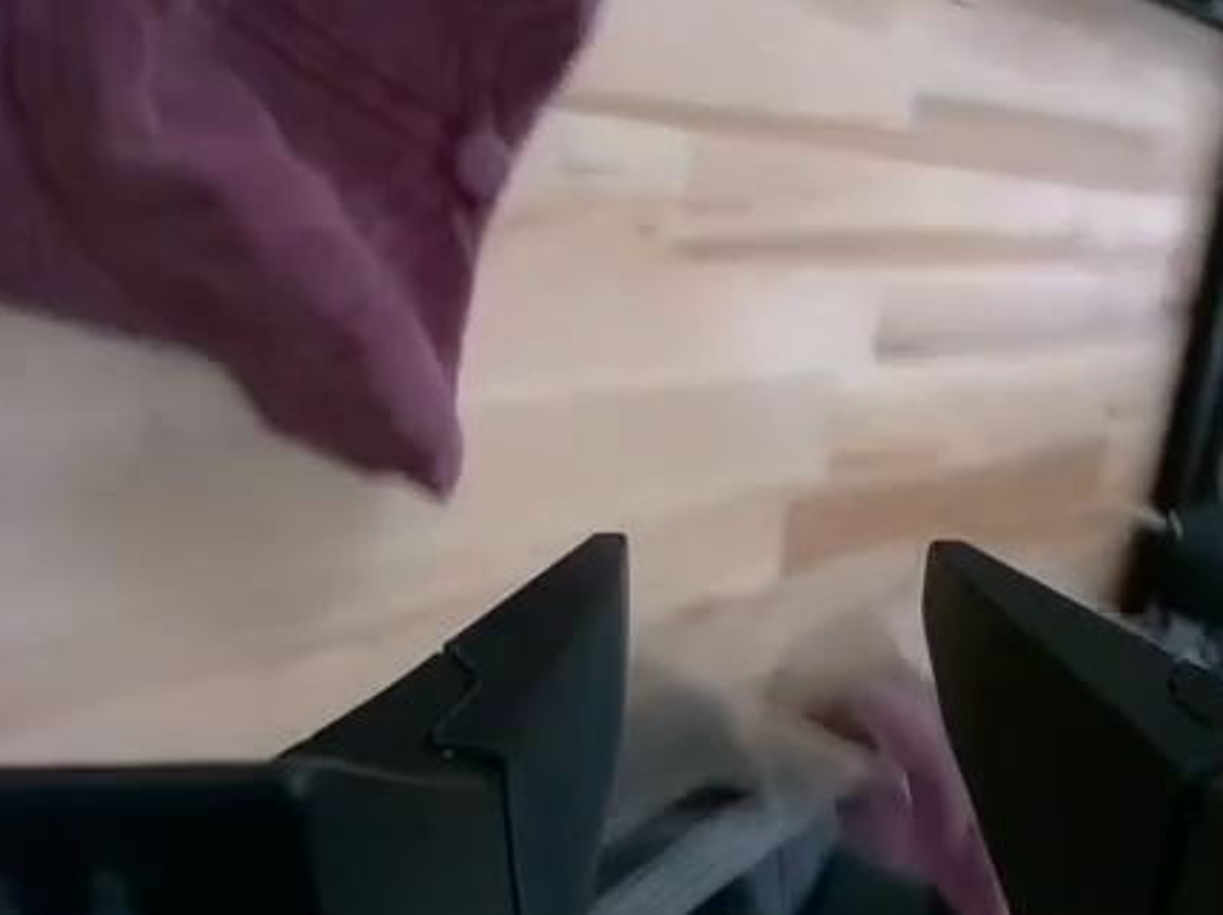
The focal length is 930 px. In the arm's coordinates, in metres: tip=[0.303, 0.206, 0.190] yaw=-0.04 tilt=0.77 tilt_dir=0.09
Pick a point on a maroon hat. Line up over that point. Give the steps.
Maroon hat: at (229, 135)
Where the gripper would land: (331, 400)
Error right in the image ≈ -0.017 m
Error up in the image ≈ 0.056 m
Image right, in the arm's axes = (cos(yaw), sin(yaw)) = (cos(-0.04), sin(-0.04)) = (0.999, -0.040)
Image up, in the arm's axes = (-sin(yaw), cos(yaw)) = (0.040, 0.999)
Move = error right × image right + error up × image up = -0.017 × (0.999, -0.040) + 0.056 × (0.040, 0.999) = (-0.015, 0.057) m
Goal = tip + move = (0.303, 0.206) + (-0.015, 0.057) = (0.288, 0.263) m
Distance to move = √((-0.015)² + 0.057²) = 0.059 m
Lined up already (within 0.02 m)? 0.059 ≥ 0.02, so no
